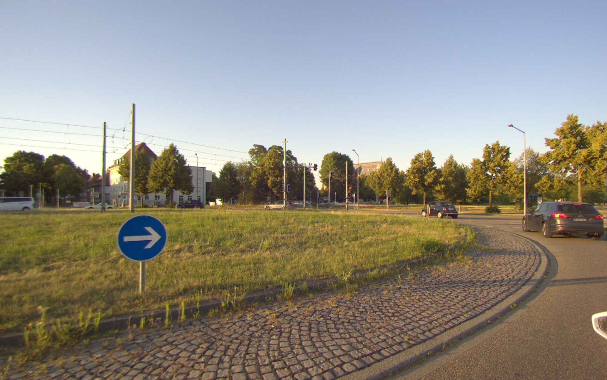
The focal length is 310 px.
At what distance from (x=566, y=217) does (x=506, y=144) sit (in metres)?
34.4

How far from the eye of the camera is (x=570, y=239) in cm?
1122

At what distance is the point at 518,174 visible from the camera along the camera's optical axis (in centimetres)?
3889

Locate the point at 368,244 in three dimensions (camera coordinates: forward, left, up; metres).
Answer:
(7.99, -1.61, -1.28)

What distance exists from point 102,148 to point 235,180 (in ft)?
134

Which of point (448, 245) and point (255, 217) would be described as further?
point (255, 217)

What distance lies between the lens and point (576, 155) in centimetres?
3073

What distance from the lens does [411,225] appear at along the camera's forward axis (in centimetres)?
1328

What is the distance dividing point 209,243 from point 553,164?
130 feet

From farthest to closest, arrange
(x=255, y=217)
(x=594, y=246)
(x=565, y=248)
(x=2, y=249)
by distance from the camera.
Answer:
(x=255, y=217)
(x=594, y=246)
(x=565, y=248)
(x=2, y=249)

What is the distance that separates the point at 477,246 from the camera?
8.68 m

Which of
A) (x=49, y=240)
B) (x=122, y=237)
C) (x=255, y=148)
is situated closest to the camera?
(x=122, y=237)

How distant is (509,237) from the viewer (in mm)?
11149

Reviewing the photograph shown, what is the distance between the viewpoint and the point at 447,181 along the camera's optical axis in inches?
1928

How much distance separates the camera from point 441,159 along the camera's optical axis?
55.8 metres

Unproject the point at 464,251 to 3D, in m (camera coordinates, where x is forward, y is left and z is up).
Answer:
(7.97, -4.07, -1.45)

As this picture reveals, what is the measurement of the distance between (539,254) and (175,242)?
29.4 ft

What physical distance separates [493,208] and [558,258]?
38.7 metres

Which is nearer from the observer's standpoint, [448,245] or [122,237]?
[122,237]

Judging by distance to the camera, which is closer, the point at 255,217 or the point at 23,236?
the point at 23,236

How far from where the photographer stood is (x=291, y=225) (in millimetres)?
11732

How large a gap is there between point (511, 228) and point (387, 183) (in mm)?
47137

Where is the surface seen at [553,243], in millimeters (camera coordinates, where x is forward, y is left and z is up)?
(10272, -8174, -1623)
